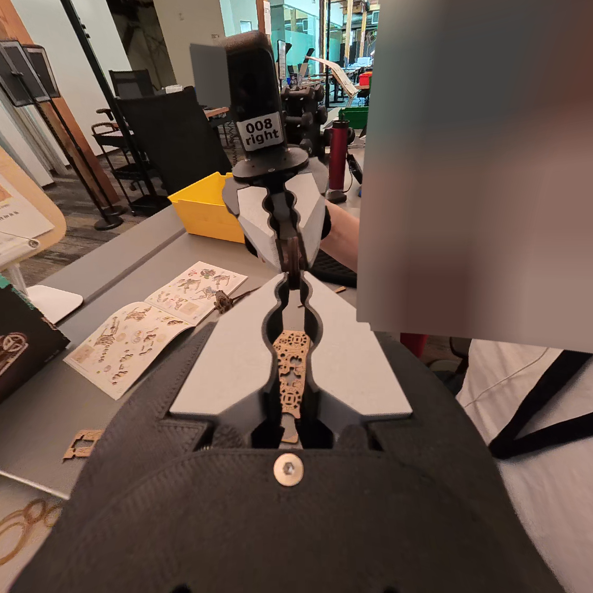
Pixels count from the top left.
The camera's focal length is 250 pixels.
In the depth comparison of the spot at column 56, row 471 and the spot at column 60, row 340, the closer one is the spot at column 56, row 471.
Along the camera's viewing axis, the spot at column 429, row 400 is 67 mm out.
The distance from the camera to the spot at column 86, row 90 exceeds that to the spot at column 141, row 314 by 3410 mm.
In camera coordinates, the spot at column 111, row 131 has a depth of 2096 mm.
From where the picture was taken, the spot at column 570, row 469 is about 186 mm away.
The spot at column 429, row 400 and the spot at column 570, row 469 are 230 mm apart.
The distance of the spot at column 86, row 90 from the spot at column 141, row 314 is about 5554 mm.
